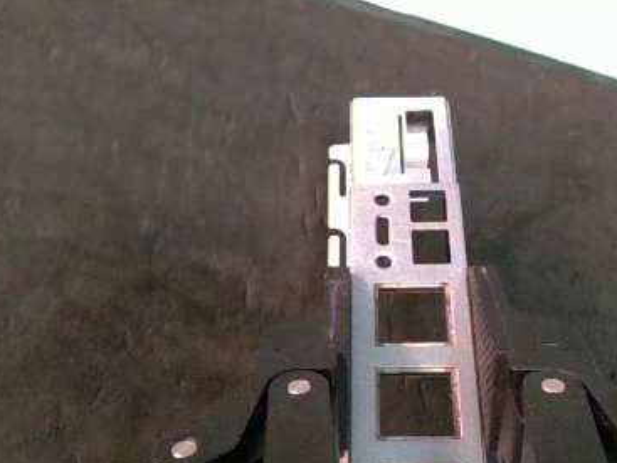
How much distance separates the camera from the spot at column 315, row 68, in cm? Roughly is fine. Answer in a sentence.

The spot at column 315, row 68 lies at roughly 24 cm from the camera.

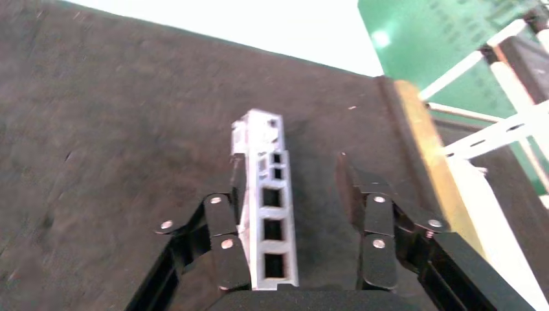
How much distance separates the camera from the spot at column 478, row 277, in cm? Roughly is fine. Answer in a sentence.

The spot at column 478, row 277 lies at roughly 8 cm from the camera.

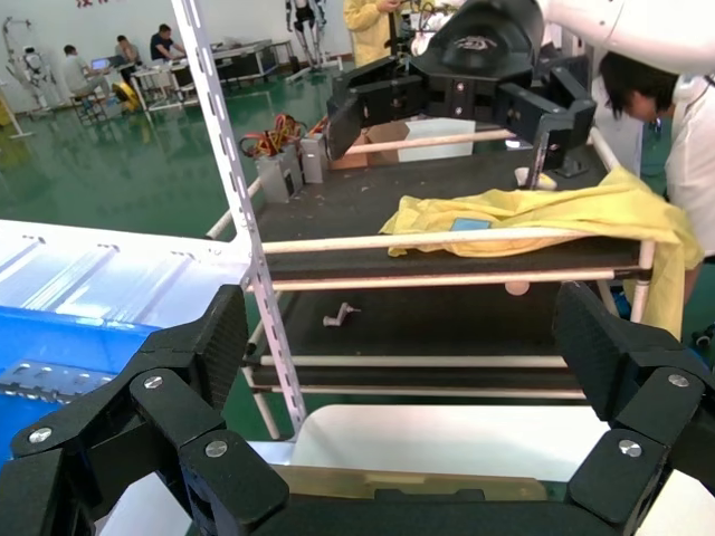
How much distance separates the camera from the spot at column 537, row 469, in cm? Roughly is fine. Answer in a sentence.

The spot at column 537, row 469 lies at roughly 71 cm from the camera.

